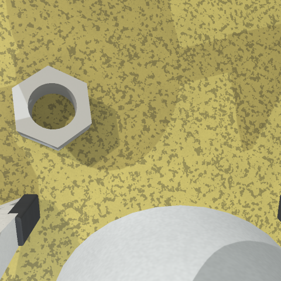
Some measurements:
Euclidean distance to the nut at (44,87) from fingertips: 7 cm
